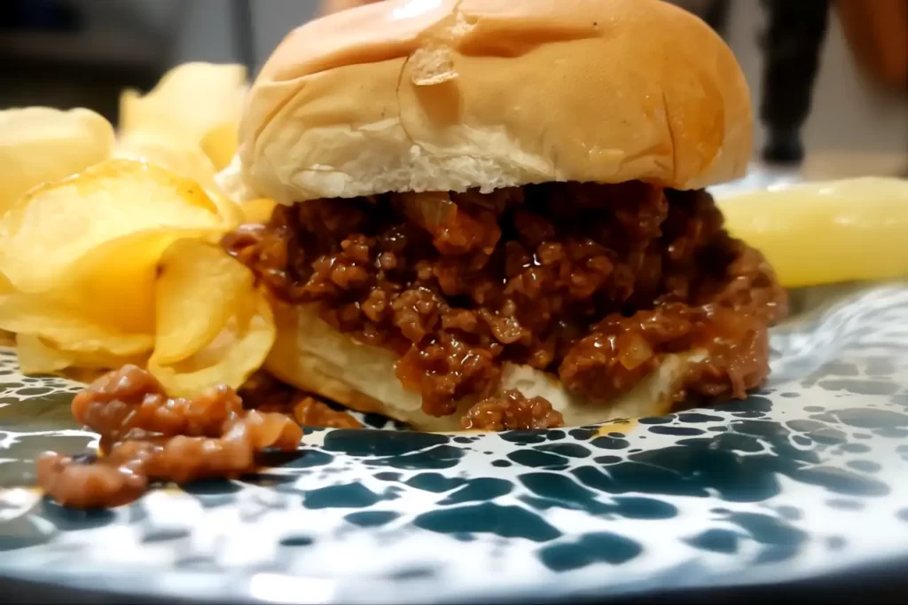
**Question:** In the real world, how wide is the potato chip at x=208, y=322 (cm)?
**Answer:** 2.8

**Question:** How much distance separates the camera from the saucy meat spilling out at x=527, y=291 (cm)?
**Answer:** 20.7

**Question:** The saucy meat spilling out at x=527, y=291: how long (cm)?
**Answer:** 10.8

**Question:** Tell me the distance from the camera to the potato chip at x=208, y=322. (Unit: cm)
**Answer:** 21.2

